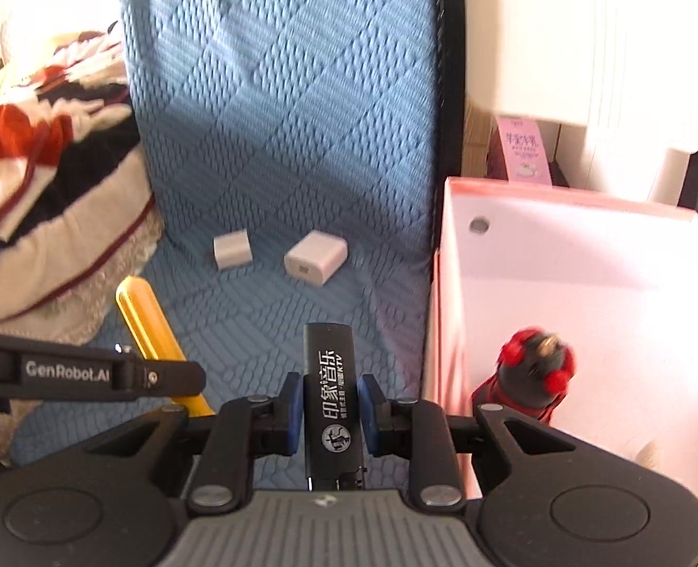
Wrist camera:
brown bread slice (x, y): Not found
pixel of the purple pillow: Can't see any purple pillow
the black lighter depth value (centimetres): 12.2
